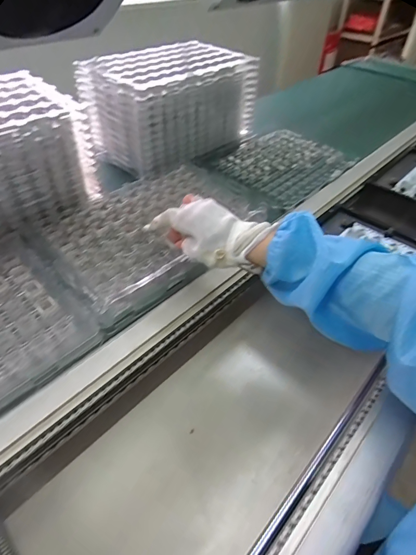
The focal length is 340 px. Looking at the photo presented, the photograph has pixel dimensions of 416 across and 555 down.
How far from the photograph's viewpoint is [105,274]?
0.487 m

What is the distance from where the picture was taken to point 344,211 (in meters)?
0.664

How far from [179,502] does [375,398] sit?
0.882 ft

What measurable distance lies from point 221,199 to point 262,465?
0.430 m

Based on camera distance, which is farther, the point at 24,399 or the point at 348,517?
the point at 24,399

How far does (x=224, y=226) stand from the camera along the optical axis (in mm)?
430

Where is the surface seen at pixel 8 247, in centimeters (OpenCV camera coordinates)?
(-28.9, -4.3, 49.2)

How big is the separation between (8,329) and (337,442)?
0.409 meters

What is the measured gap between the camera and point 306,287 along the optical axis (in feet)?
1.215

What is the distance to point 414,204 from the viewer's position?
747 millimetres

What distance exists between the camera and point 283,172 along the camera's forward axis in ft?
2.482

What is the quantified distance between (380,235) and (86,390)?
0.556 meters

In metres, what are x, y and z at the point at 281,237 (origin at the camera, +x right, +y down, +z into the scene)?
(0.084, -0.046, 0.389)

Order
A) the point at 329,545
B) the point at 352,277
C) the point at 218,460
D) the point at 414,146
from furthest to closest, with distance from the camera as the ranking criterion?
the point at 414,146 > the point at 218,460 > the point at 352,277 > the point at 329,545

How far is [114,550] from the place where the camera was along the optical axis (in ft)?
1.240

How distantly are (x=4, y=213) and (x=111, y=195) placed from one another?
0.167 metres

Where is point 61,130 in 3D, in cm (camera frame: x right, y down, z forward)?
(-22.6, -22.6, 52.4)

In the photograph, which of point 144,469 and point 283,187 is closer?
point 144,469

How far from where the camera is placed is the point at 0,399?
1.232 ft

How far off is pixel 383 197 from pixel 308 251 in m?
0.525

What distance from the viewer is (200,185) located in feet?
2.047

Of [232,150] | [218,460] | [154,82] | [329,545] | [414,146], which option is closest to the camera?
[329,545]

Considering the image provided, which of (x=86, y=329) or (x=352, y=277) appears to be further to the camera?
(x=86, y=329)
